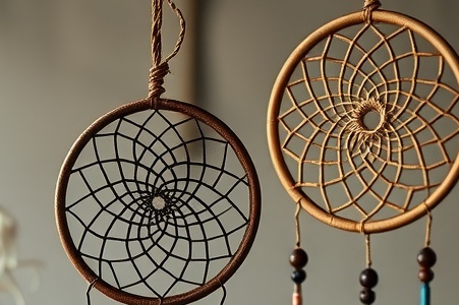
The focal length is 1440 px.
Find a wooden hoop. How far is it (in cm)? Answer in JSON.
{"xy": [357, 131], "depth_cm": 108.5}
